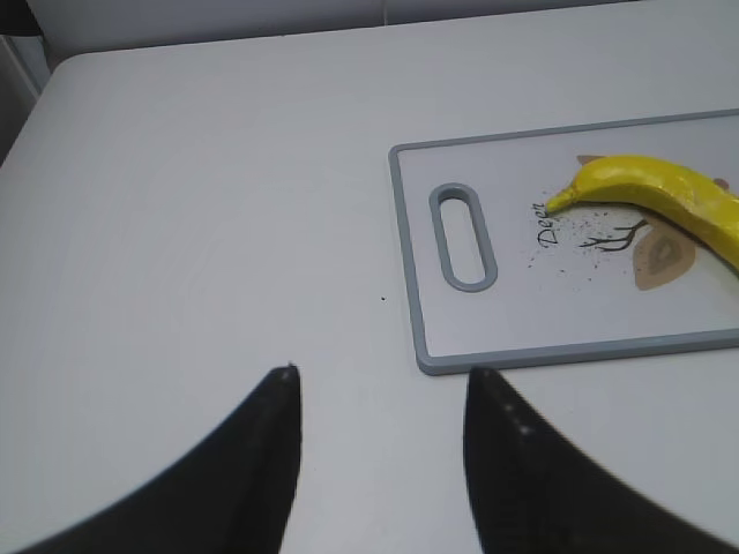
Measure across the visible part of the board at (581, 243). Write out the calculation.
Physical size ≈ 19.9 cm
Endpoints: (403, 262), (686, 233)
Apparent size = sqrt((686 - 403)^2 + (262 - 233)^2) = 284 px
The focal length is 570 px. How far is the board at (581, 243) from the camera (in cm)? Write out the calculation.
Distance = focal length * physical size / apparent size = 570 * 19.9 / 284 = 39.9 cm
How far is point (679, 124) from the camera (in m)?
0.479
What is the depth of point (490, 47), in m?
0.574
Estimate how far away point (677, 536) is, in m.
0.063
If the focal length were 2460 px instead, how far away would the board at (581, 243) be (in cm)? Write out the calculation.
Distance = focal length * physical size / apparent size = 2460 * 19.9 / 284 = 172.4 cm
